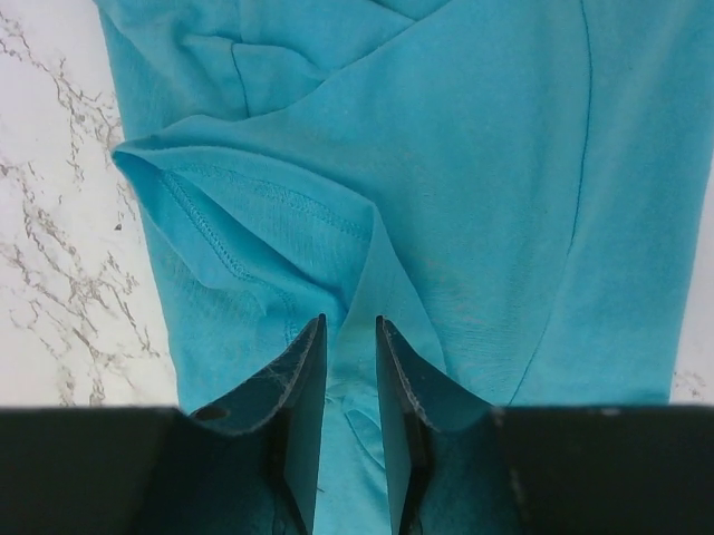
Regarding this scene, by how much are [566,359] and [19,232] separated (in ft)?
0.814

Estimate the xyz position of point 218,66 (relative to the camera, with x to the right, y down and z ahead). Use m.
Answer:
(-0.052, -0.077, 0.164)

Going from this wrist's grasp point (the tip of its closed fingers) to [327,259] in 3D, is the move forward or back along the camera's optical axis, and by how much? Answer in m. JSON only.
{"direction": "forward", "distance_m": 0.025}

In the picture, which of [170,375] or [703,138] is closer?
[703,138]

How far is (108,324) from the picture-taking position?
20.5 centimetres

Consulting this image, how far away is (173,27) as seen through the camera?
0.160m

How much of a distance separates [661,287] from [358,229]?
4.69 inches

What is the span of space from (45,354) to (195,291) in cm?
9.3

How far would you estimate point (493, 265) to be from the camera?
171mm

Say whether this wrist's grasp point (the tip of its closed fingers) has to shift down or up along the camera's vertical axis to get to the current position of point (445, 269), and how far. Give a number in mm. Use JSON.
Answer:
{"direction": "up", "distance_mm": 21}

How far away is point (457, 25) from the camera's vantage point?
15.5 cm

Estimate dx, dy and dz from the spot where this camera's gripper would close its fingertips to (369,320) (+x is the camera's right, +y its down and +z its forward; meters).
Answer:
(0.008, 0.000, 0.025)

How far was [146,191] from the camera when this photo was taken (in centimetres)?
16.7

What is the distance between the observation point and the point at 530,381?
7.03 inches

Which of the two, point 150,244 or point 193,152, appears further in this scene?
point 150,244

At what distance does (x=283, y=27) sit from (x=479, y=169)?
0.091 meters

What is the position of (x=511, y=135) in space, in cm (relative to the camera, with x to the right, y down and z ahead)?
(5.8, -4.9, 16.1)

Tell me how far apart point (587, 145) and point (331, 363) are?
129mm

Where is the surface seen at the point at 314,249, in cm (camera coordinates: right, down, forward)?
(-1.6, -0.8, 17.3)

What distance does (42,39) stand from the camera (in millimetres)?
181

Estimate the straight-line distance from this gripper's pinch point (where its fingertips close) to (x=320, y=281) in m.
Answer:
0.033

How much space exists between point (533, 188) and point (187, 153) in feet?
0.425

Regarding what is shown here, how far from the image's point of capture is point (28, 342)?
212 mm

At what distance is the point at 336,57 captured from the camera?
0.163m

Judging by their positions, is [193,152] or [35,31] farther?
[35,31]
